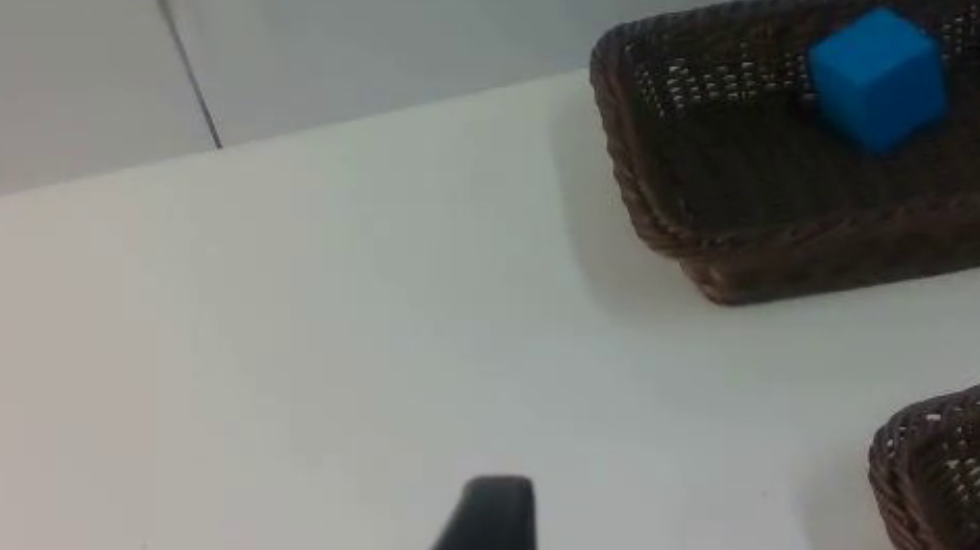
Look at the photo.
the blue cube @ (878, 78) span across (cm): 7
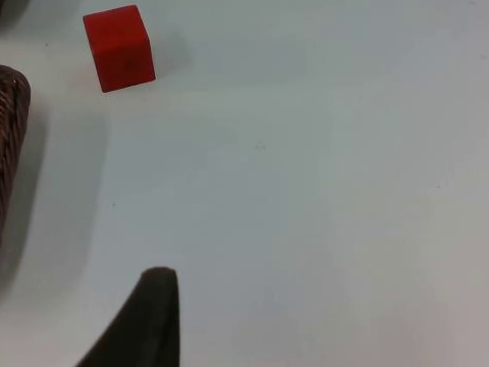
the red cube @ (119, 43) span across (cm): 5
